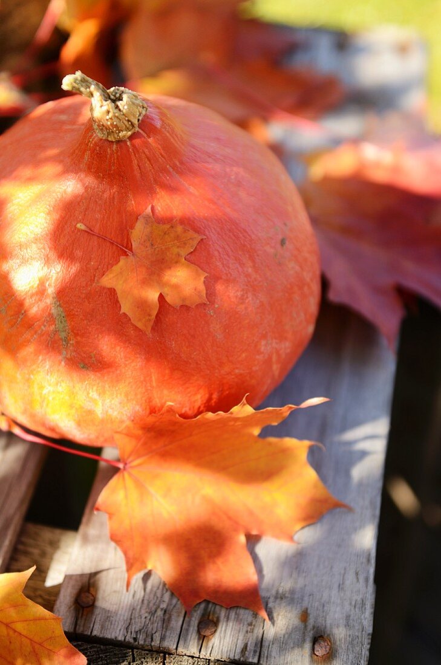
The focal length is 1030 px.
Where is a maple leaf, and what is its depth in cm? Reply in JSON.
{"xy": [209, 499], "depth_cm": 53.9}
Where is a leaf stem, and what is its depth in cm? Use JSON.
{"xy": [60, 447], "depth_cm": 55.1}
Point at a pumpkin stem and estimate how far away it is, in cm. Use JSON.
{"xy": [108, 106], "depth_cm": 48.7}
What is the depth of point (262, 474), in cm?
54.3
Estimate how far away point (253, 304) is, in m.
0.531
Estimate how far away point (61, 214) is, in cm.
50.7
